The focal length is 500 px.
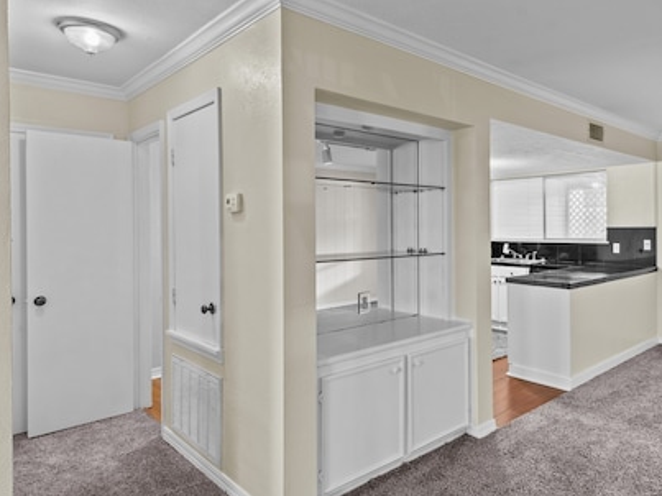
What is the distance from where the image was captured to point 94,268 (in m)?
3.85

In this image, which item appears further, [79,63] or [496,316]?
[496,316]

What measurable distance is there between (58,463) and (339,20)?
9.74 ft

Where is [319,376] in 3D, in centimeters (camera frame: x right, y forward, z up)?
(-4, 249, -62)

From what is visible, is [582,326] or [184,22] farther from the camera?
[582,326]

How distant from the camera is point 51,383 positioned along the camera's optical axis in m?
3.72

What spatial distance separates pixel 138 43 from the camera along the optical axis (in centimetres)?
299

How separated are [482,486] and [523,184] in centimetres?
498

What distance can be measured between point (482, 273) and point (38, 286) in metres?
2.93

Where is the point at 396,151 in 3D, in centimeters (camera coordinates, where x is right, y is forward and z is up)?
(46, 336, 66)

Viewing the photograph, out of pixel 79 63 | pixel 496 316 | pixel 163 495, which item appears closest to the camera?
pixel 163 495

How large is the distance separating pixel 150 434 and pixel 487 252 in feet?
8.32

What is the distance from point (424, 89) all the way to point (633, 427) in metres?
2.63

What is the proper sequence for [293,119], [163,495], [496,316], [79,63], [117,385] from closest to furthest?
[293,119], [163,495], [79,63], [117,385], [496,316]

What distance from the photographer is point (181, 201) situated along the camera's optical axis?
3.21m

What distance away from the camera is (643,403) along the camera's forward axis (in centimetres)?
354

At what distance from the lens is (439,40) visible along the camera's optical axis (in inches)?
106

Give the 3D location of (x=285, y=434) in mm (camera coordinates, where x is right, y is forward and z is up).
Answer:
(-187, 2318, -829)

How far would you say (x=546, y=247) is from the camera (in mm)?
6321

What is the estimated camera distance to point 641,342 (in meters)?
4.90

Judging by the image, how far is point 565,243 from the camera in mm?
6024

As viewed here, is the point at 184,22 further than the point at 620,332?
No

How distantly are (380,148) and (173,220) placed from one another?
1.39 m
